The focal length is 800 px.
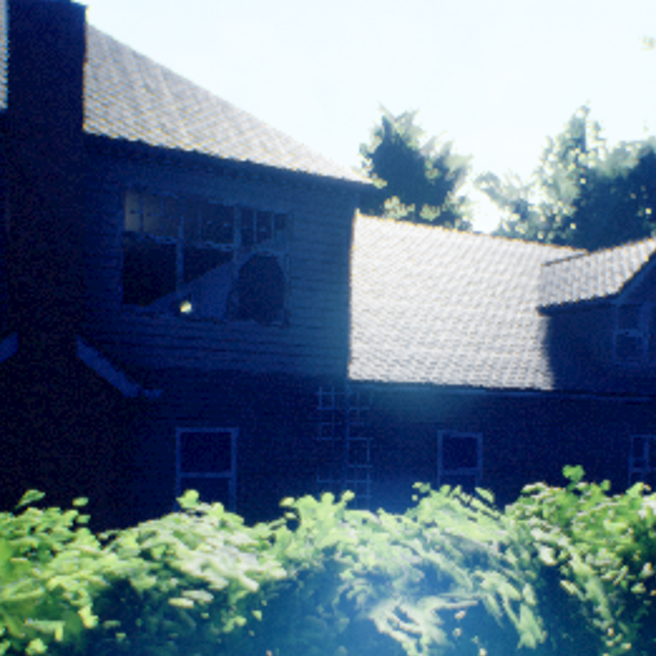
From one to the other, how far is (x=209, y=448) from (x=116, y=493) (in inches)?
75.8

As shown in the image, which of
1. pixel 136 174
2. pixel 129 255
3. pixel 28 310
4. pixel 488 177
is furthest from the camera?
pixel 488 177

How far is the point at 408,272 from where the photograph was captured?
18.8 meters

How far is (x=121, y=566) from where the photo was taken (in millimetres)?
3378

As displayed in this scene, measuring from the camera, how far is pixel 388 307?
17.1 meters

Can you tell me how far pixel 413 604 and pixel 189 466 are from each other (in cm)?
1020

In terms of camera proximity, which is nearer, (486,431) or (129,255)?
(486,431)

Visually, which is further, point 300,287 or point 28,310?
point 300,287

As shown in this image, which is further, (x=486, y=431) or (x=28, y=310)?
(x=486, y=431)

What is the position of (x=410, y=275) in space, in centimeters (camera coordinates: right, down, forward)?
(199, -111, 1873)

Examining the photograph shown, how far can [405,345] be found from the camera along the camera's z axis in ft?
52.4

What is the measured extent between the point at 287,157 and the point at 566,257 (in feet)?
29.9

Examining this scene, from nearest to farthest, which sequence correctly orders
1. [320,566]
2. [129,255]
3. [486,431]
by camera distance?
1. [320,566]
2. [486,431]
3. [129,255]

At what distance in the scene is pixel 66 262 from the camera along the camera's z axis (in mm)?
12433

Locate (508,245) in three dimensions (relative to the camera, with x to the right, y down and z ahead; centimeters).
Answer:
(503, -215, 2214)

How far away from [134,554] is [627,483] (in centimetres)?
1572

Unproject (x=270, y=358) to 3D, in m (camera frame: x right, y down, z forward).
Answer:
(-0.93, 0.60, 14.13)

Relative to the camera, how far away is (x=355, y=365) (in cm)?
1483

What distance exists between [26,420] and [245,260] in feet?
29.8

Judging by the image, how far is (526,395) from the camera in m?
15.7

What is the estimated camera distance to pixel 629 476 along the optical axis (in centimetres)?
1711

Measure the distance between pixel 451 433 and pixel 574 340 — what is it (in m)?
4.79

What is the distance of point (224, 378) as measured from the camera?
1378cm
